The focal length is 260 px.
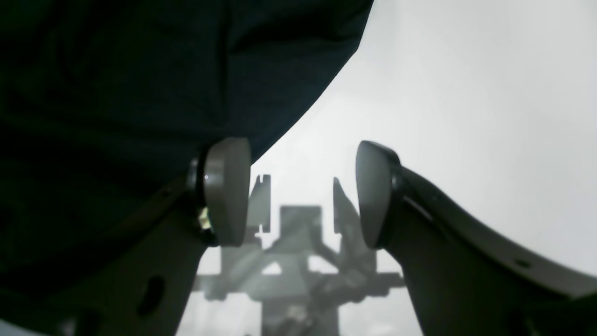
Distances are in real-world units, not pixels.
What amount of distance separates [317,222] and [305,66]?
5.34 inches

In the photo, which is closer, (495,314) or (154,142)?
(495,314)

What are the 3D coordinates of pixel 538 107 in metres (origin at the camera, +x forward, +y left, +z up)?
(0.249, -0.236, 0.060)

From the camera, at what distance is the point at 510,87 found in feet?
0.807

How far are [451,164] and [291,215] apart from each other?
0.156 metres

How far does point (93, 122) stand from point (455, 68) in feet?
1.047

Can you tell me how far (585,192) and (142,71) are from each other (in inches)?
17.15

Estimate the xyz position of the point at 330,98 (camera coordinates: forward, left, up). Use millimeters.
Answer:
(225, -28, 61)

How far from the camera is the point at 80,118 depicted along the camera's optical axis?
7.96 inches

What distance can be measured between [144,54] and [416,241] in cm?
24.2

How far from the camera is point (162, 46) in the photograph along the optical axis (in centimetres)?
21.3

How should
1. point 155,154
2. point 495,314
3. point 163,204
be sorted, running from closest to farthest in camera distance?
1. point 495,314
2. point 163,204
3. point 155,154

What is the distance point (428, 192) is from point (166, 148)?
7.69 inches

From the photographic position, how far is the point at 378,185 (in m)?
0.090

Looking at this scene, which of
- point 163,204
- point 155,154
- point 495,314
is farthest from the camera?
point 155,154

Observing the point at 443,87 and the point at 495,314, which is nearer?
the point at 495,314

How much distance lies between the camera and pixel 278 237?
21.8cm

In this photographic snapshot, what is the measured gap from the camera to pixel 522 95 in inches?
9.74

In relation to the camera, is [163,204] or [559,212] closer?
[163,204]

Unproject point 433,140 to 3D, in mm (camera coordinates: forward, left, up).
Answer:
(236, -124, 26)

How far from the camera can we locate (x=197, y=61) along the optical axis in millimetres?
214

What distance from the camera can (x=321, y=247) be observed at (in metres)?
0.222

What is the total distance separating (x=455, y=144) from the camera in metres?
0.239
